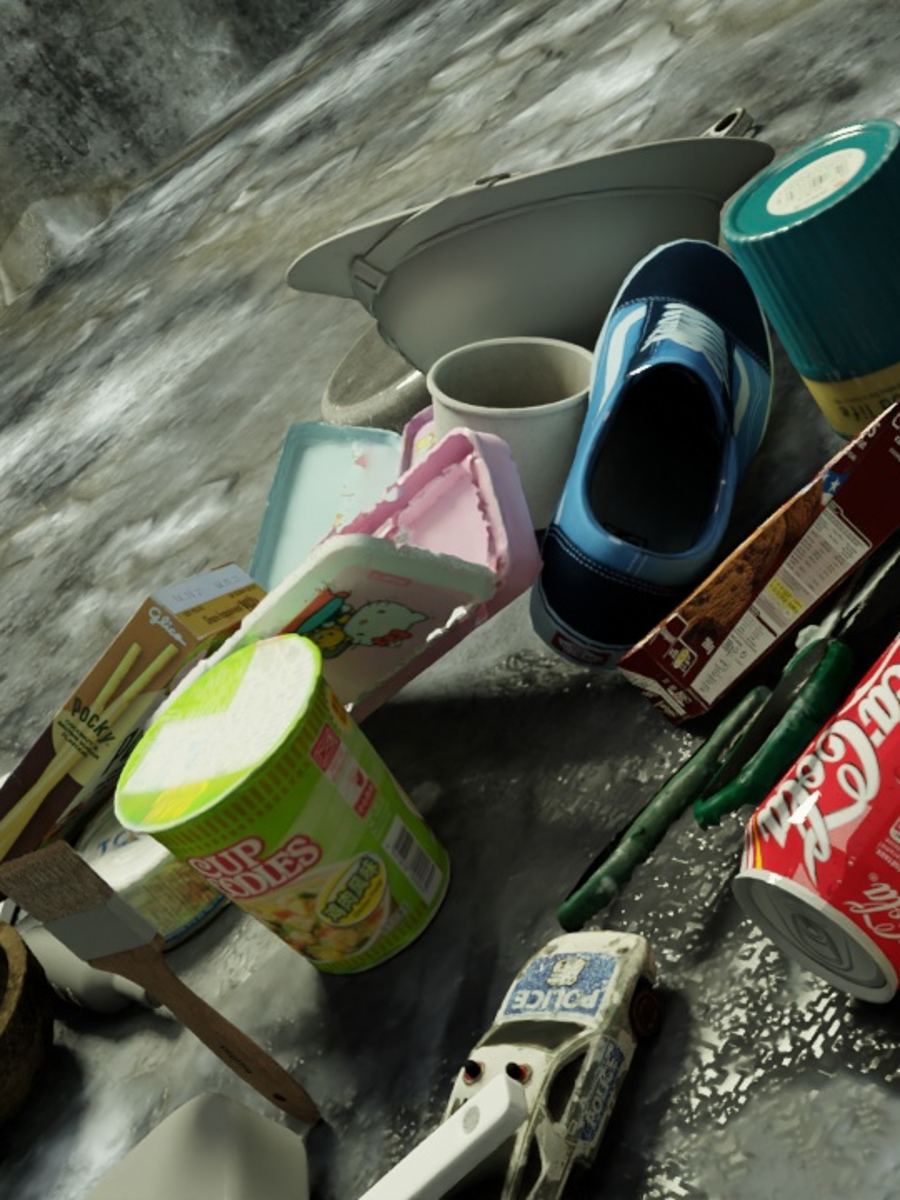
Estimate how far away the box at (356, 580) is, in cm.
65.9
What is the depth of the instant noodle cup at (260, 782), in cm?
59.2
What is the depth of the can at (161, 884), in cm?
71.4
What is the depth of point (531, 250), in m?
0.985
